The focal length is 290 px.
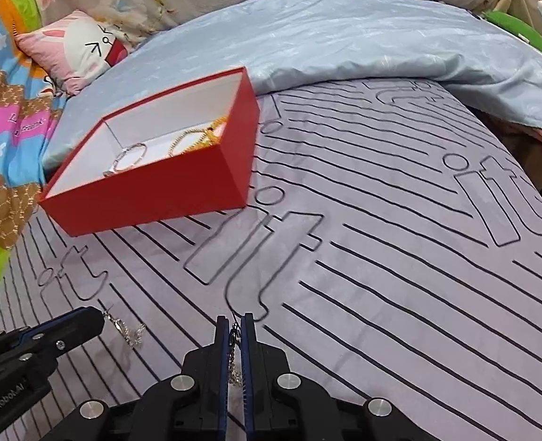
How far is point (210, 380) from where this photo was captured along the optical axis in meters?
0.077

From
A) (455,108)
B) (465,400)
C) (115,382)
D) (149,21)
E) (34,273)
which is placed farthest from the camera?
(149,21)

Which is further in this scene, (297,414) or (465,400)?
(465,400)

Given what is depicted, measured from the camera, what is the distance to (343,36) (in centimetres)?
44.0

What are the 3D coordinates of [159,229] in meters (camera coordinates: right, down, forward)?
(-0.103, 0.007, 0.256)

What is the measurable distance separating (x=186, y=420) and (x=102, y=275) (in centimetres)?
22.3

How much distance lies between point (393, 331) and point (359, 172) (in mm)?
140

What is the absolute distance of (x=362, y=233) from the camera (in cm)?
20.3

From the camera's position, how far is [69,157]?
0.994ft

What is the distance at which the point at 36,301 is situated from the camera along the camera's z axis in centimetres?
23.6

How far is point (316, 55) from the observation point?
15.35 inches

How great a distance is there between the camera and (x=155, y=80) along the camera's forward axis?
0.504 meters

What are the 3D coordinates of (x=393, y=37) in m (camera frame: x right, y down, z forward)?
(0.227, -0.330, 0.416)

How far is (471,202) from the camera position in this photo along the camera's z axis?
7.66 inches

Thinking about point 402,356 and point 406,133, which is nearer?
point 402,356

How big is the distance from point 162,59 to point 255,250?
2.162ft

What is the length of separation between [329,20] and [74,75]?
0.799 m

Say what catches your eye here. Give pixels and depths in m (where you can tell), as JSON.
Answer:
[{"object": "silver earring", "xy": [128, 330], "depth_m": 0.194}, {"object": "gold earring", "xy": [233, 361]}, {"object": "red box", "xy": [159, 186], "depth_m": 0.231}]
